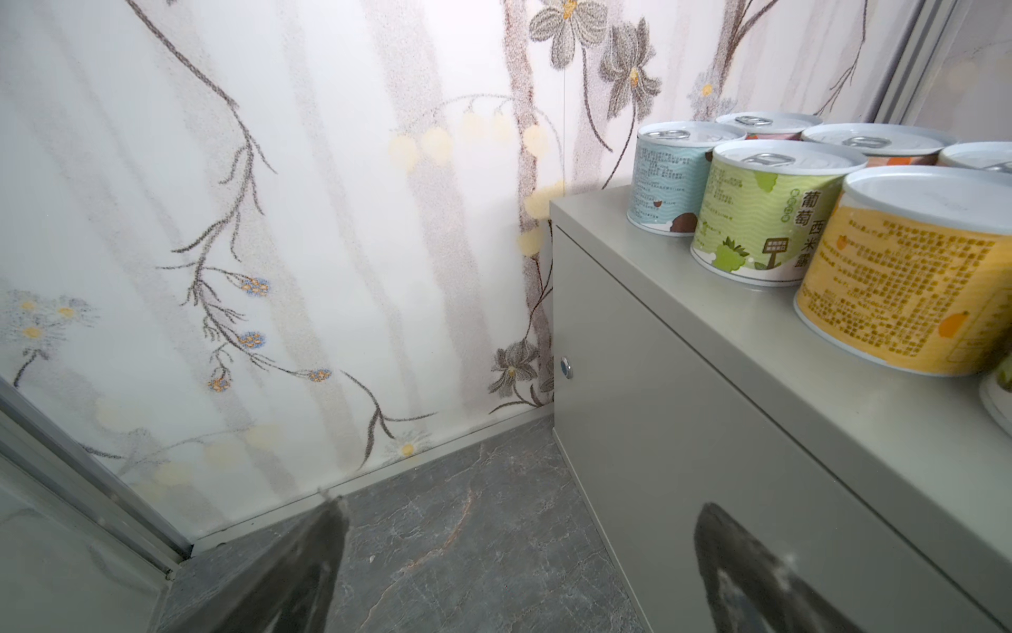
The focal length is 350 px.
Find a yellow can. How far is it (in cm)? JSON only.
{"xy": [904, 295], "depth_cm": 14.3}
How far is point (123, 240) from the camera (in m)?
0.31
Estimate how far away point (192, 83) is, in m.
0.29
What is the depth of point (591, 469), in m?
0.42
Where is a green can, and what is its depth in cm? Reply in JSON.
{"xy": [775, 183], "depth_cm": 18.6}
